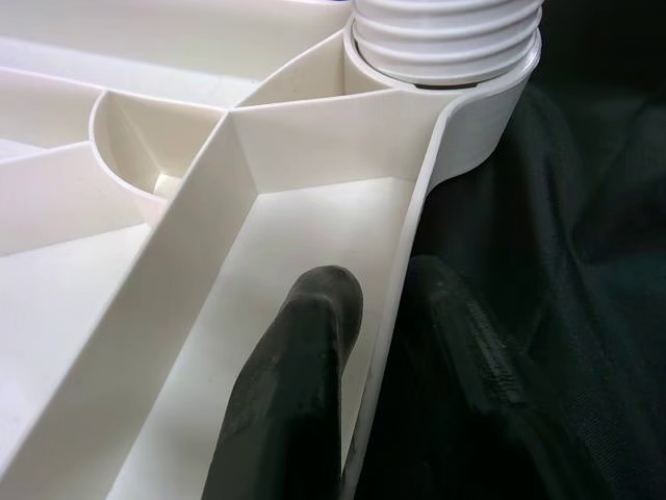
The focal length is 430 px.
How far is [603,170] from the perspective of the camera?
145 millimetres

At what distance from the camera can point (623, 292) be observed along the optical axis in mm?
118

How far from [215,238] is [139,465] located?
6.9 centimetres

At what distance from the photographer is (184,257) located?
0.122 meters

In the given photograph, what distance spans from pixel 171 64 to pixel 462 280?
0.189 m

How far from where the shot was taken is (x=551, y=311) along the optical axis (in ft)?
0.382

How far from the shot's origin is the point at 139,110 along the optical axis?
5.85 inches

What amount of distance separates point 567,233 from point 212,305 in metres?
0.115

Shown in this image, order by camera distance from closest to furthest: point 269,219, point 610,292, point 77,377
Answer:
point 77,377 < point 610,292 < point 269,219

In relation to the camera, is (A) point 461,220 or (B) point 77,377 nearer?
(B) point 77,377

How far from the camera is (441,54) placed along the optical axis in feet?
0.374

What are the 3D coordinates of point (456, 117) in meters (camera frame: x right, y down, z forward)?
(0.035, -0.040, 0.125)

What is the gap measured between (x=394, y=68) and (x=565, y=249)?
0.075 m

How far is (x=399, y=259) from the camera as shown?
82mm

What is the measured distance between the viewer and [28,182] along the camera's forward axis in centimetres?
14.1

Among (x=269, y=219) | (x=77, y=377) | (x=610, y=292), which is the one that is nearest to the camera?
(x=77, y=377)

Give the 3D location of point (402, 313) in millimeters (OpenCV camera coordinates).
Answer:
(13, 12, 85)

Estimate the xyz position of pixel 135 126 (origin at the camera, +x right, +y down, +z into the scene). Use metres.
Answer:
(-0.073, -0.045, 0.151)

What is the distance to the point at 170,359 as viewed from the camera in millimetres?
123

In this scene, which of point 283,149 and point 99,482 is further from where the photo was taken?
point 283,149

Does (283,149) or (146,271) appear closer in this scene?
(146,271)

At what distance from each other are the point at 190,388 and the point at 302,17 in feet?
0.453

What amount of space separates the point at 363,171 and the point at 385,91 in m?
0.033
